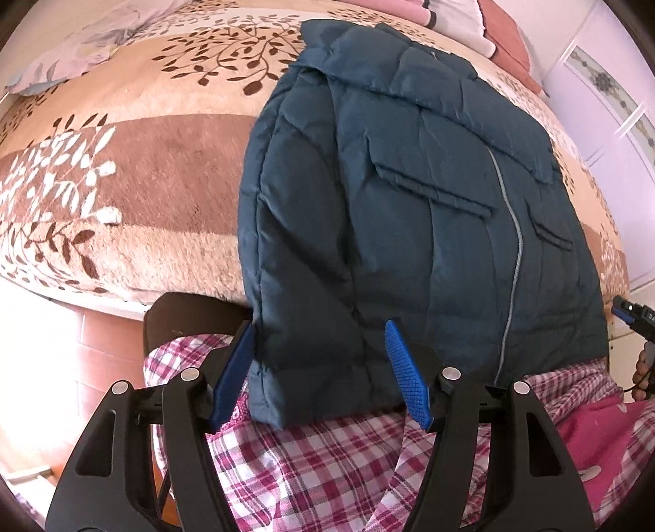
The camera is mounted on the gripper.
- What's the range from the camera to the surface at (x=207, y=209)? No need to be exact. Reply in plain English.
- The camera is 18 centimetres from the surface at (x=207, y=209).
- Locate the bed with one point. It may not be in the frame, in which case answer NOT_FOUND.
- (x=126, y=169)
